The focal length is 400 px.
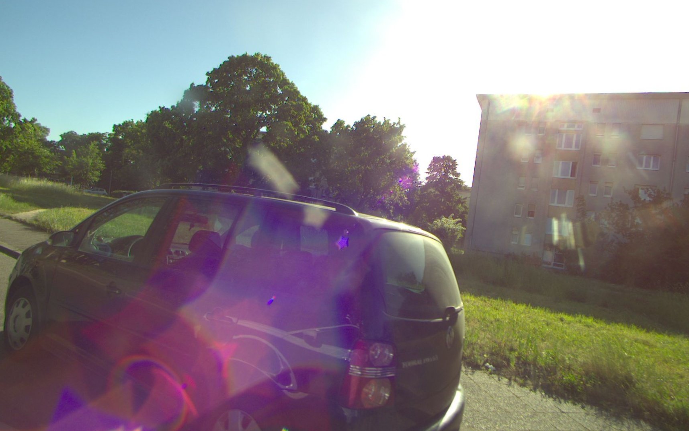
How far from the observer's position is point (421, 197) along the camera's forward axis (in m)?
53.0

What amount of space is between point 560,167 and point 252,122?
29367 millimetres

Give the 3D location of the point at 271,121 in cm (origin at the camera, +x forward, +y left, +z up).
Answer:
(4139, 751, 928)

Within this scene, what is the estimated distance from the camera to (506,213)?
3942 cm

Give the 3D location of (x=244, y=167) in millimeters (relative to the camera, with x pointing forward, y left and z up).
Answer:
(34411, 8534, 3977)

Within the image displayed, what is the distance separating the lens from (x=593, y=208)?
118 ft

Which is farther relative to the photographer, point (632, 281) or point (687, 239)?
point (687, 239)

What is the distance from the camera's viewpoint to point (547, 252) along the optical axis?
124ft

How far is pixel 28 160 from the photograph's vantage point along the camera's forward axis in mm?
46796

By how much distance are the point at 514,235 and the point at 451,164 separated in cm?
1543

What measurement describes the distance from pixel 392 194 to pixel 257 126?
1543 centimetres

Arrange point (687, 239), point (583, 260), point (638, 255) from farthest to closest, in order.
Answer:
point (583, 260)
point (687, 239)
point (638, 255)

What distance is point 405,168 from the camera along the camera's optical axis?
4346 cm

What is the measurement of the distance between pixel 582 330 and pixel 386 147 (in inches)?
1360

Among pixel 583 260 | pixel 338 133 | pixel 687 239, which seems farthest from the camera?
pixel 338 133

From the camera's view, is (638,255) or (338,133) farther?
(338,133)

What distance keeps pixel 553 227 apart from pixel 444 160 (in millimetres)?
18267

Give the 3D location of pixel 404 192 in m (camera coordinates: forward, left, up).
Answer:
(58.19, -8.97, 3.19)

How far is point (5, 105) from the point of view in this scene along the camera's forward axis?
174 feet

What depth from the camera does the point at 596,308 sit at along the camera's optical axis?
32.5 ft

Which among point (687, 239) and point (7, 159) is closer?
point (687, 239)

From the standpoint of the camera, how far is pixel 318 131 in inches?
1784

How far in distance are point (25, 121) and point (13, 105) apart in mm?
3466
